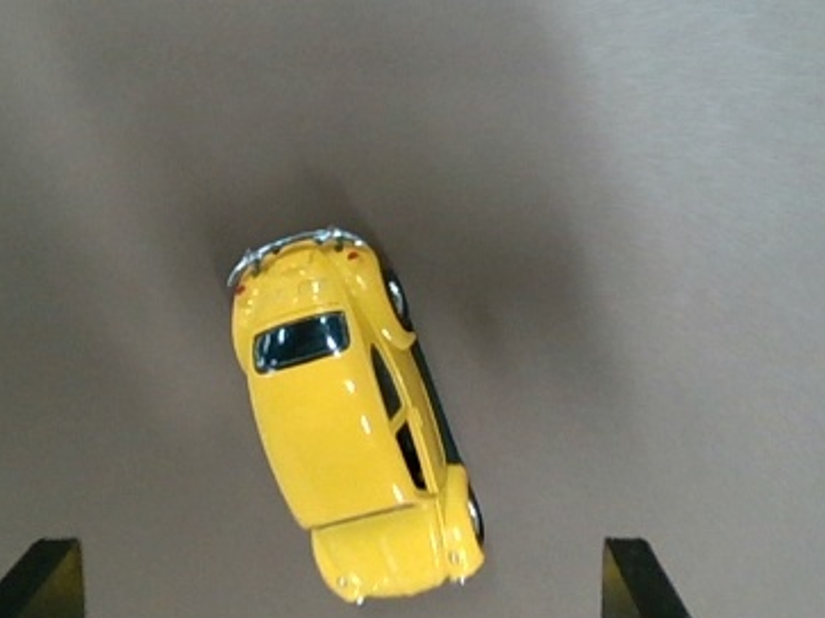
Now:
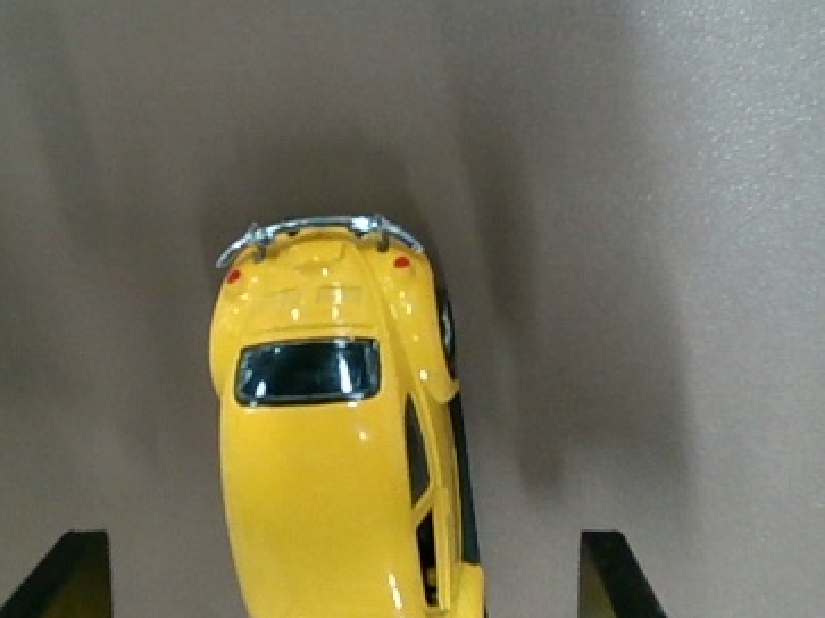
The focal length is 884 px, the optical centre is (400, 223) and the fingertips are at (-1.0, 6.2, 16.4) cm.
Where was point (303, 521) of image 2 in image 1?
[318, 446]
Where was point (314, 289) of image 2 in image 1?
[296, 286]
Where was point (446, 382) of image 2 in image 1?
[403, 334]
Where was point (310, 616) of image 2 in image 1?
[338, 513]
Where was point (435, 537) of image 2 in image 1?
[413, 440]
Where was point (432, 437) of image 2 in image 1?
[398, 371]
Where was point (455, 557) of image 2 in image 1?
[437, 457]
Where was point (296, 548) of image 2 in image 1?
[317, 468]
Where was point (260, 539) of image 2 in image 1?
[292, 466]
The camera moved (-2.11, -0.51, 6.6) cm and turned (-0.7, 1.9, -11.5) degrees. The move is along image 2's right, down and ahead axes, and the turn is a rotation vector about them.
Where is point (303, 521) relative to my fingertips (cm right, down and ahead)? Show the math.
In image 1: (318, 446)
Lens distortion: small
Corrected for the turn = (318, 446) rotated by (0.7, -1.9, 11.5) degrees = (247, 412)
Shift in y = 412 - 521 = -109 px
Pixels from centre = 412 - 223 = 189 px
Depth = (focal length * move down - pixels from centre * move ahead) / shift = (884 * (-0.51) - 189 * 6.6) / (-109) = (-450.84 - 1247.4) / (-109) = -1698.24 / (-109) = 15.6 cm
Right of the camera = (x - centre x) * depth / focal length = (303 - 400) * 15.6 / 884 = -1.7 cm
Down from the camera = (y - centre y) * depth / focal length = (521 - 223) * 15.6 / 884 = 5.3 cm
Offset = (right, down, depth) - fingertips = (-1.7, 5.3, 15.6) - (-1.0, 6.2, 16.4) = (-0.7, -0.9, -0.8) cm
Between the fingers? maybe
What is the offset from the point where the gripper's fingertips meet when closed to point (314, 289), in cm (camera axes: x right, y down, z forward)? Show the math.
In image 1: (296, 286)
Lens distortion: small
Corrected for the turn = (296, 286) rotated by (0.7, -1.9, 11.5) degrees = (257, 250)
Shift in x = 257 - 314 = -57 px
Pixels from centre = 257 - 400 = -143 px
Depth = (focal length * move right - pixels from centre * move ahead) / shift = (884 * (-2.11) - (-143) * 6.6) / (-57) = (-1865.24 - (-943.8)) / (-57) = -921.44 / (-57) = 16.2 cm
Right of the camera = (x - centre x) * depth / focal length = (314 - 400) * 16.2 / 884 = -1.6 cm
Down from the camera = (y - centre y) * depth / focal length = (289 - 223) * 16.2 / 884 = 1.2 cm
Offset = (right, down, depth) - fingertips = (-1.6, 1.2, 16.2) - (-1.0, 6.2, 16.4) = (-0.6, -5.0, -0.2) cm
Between the fingers? no
